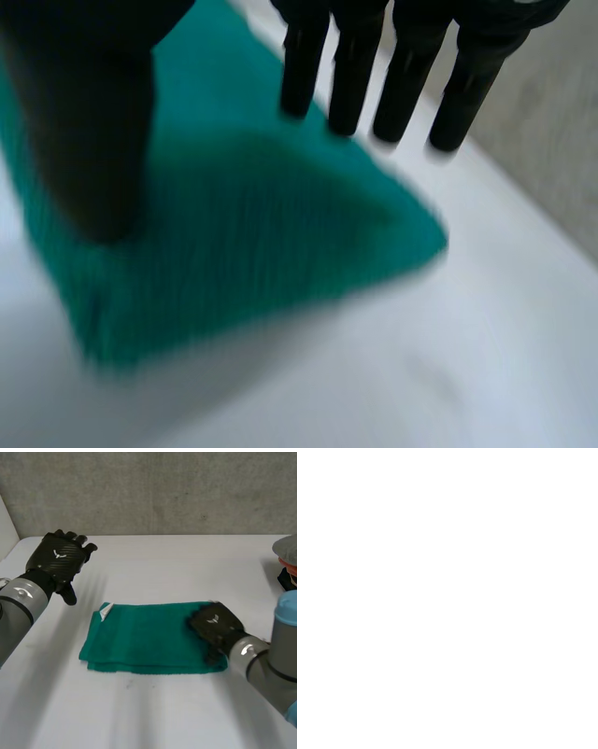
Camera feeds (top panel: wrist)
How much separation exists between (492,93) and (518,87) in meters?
0.038

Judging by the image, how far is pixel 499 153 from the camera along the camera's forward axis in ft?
1.992

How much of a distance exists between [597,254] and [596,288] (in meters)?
0.117

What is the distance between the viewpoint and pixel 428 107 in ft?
2.068

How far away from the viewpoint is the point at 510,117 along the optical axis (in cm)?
59.1

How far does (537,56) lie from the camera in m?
0.558

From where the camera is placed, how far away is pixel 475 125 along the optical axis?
0.626m

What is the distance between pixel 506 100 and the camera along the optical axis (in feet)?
1.941

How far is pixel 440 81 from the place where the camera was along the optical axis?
660mm

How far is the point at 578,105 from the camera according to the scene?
1.741ft

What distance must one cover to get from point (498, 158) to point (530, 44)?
178 millimetres

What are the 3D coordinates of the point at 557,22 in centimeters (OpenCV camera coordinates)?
(38.5, -29.3, 53.7)

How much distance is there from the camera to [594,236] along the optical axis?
0.532m

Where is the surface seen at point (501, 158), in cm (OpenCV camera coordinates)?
(34.0, -10.2, 60.6)

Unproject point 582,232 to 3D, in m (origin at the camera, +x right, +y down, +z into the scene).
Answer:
(0.426, 0.016, 0.541)
